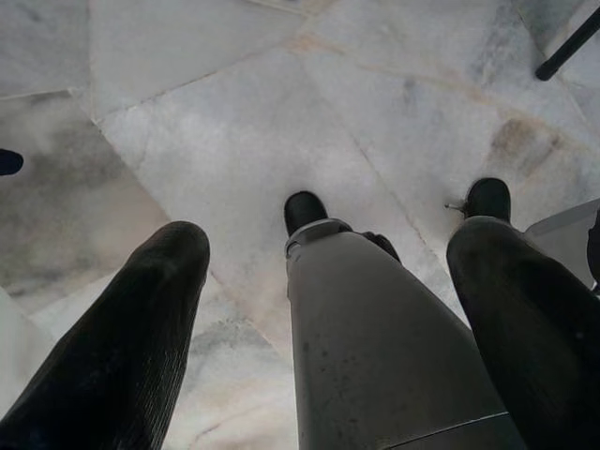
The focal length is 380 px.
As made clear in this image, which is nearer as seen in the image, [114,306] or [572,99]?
[114,306]

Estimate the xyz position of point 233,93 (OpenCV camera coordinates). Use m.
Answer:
(-0.105, -0.201, 0.564)

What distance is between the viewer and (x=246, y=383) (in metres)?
0.636

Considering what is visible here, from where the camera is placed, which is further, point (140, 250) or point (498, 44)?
point (498, 44)

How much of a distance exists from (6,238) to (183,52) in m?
0.409

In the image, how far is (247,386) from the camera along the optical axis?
2.089ft

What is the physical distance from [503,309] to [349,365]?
5.1cm

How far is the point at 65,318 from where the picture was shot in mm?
617

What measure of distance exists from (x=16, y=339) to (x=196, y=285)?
2.386ft

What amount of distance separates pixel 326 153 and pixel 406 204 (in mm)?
150

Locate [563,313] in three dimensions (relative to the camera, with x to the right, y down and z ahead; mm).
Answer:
(45, 15, 65)

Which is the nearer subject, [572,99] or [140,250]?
[140,250]

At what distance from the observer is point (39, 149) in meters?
0.571

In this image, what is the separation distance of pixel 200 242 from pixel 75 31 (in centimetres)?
61.7

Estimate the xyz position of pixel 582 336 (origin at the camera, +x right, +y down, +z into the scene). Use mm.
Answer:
(45, 18, 61)

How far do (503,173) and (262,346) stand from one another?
47.8 centimetres

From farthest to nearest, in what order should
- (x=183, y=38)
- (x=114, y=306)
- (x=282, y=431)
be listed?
(x=282, y=431), (x=183, y=38), (x=114, y=306)

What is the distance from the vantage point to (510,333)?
0.074m

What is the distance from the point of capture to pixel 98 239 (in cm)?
59.5

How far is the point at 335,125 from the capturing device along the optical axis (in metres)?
0.577

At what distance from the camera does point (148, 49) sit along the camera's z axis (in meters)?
0.551

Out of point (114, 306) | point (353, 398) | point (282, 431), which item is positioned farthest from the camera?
point (282, 431)

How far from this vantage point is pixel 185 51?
553mm
